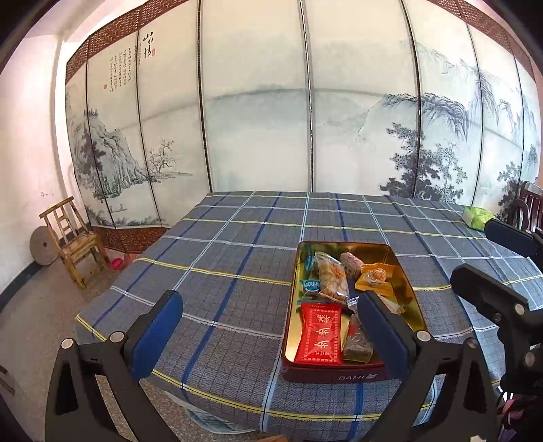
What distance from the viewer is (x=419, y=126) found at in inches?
25.82

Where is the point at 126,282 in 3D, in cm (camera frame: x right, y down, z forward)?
(-30.2, 10.6, 35.3)

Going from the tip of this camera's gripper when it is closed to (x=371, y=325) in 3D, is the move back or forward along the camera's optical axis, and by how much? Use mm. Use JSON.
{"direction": "back", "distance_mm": 44}

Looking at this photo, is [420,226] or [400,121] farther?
[400,121]

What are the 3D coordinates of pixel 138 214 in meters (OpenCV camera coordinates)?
(-0.941, -0.119, 1.278)

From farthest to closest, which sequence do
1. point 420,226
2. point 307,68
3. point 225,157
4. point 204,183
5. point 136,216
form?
point 136,216 > point 204,183 > point 225,157 > point 307,68 > point 420,226

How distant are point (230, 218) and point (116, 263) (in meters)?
1.538

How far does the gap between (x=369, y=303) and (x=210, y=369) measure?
21.7 cm

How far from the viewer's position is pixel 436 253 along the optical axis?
1.241 feet

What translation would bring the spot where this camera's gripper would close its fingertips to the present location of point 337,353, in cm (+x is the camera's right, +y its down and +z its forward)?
(8.0, 11.0, 7.8)

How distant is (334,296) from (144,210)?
1396 mm

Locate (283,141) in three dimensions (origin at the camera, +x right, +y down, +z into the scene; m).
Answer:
(0.056, -0.387, 0.843)

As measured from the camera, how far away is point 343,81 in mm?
659

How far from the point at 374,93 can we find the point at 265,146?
544 mm

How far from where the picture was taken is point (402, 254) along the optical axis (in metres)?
0.393

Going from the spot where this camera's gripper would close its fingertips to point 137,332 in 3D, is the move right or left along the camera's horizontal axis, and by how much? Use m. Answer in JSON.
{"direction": "left", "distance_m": 0.054}

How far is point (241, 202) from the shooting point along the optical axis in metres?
0.711

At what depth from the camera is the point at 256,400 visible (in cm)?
17.7

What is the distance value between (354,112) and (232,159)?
1.927 ft

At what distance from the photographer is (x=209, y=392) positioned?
183mm

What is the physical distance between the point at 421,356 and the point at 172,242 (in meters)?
0.537

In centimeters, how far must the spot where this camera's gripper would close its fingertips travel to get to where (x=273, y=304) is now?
19.6

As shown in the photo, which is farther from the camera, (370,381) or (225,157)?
(225,157)

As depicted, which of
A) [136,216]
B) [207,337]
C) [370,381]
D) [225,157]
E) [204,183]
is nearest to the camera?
[370,381]

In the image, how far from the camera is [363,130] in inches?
29.25

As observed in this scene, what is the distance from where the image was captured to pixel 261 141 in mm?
860

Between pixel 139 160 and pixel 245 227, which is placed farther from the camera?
pixel 139 160
